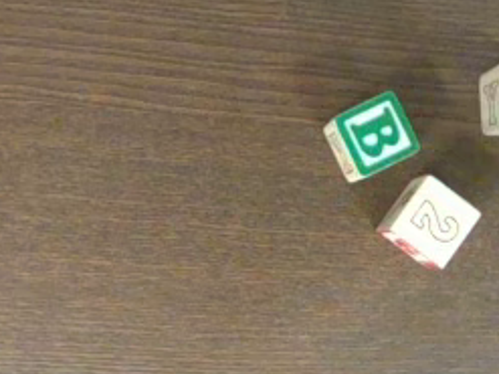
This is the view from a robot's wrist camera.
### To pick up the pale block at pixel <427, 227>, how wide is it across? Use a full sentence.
A gripper closing on the pale block at pixel <427, 227> needs an opening of about 33 millimetres.

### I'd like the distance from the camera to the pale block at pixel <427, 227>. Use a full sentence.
In camera coordinates, the pale block at pixel <427, 227> has a depth of 288 millimetres.

